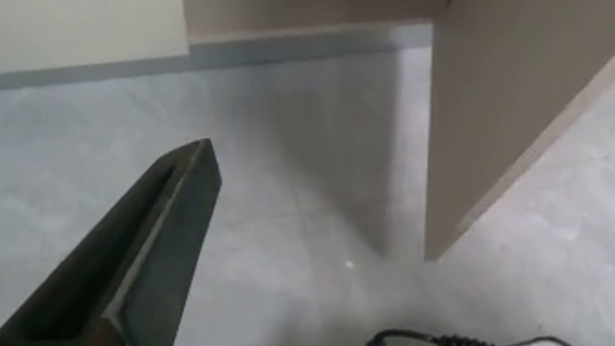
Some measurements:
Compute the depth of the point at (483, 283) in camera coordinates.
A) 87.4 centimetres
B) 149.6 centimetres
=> A)
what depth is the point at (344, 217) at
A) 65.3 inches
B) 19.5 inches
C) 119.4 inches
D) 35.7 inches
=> D)
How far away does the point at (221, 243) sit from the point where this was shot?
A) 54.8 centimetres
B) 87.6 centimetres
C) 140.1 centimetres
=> B)
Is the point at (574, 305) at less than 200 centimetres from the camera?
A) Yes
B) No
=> A)
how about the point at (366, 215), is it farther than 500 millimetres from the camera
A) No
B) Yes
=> B)
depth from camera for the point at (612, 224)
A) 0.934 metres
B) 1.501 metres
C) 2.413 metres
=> A)
